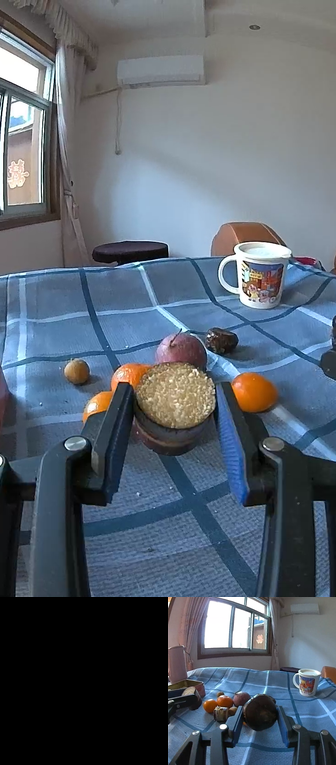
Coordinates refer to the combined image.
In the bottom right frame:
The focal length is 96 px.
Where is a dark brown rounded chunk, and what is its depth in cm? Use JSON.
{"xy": [260, 713], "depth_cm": 10.0}
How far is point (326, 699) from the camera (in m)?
0.276
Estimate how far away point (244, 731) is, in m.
0.181
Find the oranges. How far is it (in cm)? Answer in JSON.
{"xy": [210, 705], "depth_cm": 22.0}
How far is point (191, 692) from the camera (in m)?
0.130
